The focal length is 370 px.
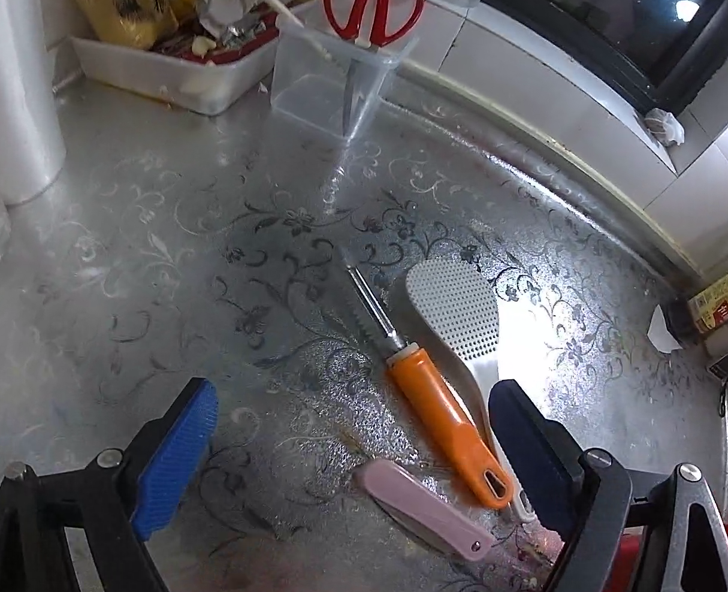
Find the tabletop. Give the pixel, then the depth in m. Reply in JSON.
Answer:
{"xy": [143, 254], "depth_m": 0.192}

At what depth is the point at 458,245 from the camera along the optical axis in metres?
0.276

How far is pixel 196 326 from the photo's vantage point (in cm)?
18.7

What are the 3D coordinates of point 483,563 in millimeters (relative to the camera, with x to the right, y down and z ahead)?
(74, 164, 174)

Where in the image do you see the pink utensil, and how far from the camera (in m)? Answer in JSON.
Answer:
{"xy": [422, 506], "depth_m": 0.174}

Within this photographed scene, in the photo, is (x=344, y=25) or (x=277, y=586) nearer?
(x=277, y=586)

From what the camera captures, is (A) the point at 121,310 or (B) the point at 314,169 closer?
(A) the point at 121,310

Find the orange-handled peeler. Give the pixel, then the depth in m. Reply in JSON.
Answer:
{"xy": [443, 416], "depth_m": 0.195}

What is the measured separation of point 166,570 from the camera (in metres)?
0.125

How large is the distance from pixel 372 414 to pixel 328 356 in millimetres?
41

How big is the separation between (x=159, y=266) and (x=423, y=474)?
0.637 ft

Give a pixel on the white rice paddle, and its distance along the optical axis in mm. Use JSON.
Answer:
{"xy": [455, 308], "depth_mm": 232}

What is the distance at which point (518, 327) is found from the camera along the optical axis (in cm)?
26.0

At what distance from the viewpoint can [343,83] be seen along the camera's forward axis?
0.243 metres

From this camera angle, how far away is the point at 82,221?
0.185 metres

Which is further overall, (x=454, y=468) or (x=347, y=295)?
(x=347, y=295)

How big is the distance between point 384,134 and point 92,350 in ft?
0.932

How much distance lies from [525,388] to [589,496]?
0.628ft

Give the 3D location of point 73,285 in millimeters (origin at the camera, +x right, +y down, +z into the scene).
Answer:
(-170, -4, 168)

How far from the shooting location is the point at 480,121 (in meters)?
0.323

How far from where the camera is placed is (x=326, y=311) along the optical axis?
0.216 metres
